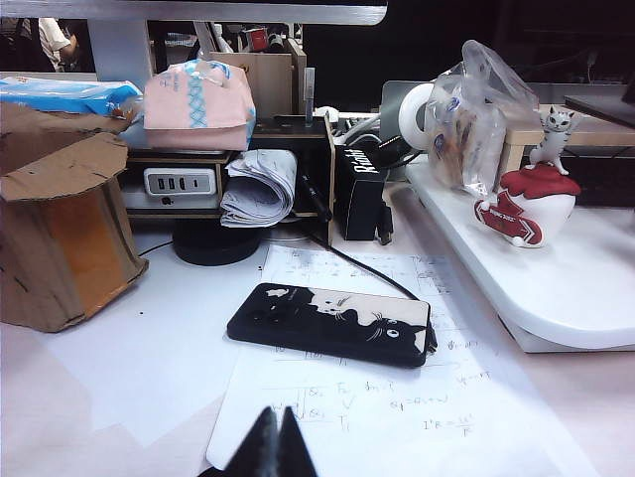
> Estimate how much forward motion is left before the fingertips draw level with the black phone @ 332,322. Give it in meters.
0.229 meters
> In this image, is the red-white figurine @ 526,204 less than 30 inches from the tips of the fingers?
yes
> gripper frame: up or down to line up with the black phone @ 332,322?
down
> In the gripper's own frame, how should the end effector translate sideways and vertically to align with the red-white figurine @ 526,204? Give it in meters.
0.176 meters right, then 0.096 meters down
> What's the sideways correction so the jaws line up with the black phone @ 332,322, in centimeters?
1.2 centimeters right
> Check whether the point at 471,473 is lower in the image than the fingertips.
yes
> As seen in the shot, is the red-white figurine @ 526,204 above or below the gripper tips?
above
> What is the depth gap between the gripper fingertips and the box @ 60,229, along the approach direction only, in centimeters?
24.4 centimeters
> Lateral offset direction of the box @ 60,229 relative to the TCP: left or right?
left
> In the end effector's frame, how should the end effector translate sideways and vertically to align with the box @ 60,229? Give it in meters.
0.205 meters left, then 0.101 meters down
